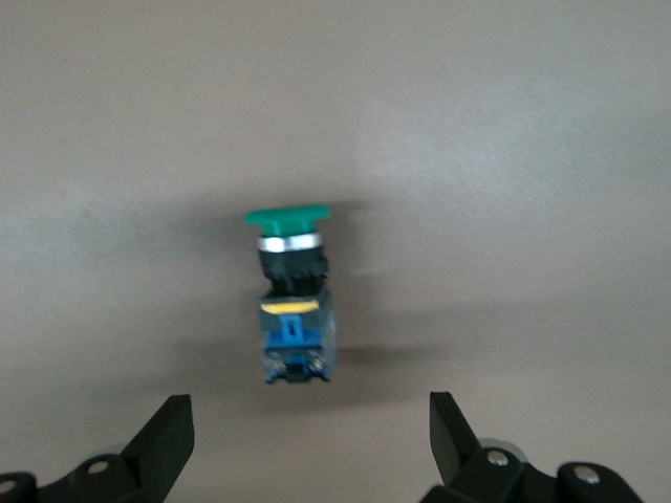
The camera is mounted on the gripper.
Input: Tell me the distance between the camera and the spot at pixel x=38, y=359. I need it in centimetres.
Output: 23.7
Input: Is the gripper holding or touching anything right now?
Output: No, nothing between its fingers.
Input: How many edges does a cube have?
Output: A cube has twelve edges.
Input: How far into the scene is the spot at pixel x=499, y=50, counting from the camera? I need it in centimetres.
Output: 19.3
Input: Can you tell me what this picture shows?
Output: A push-button switch with a green top and a black and blue body lies on a plain pale surface, with two black gripper fingers at the bottom edge.
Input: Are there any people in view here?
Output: No, nobody is visible.
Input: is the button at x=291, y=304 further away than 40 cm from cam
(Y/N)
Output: N
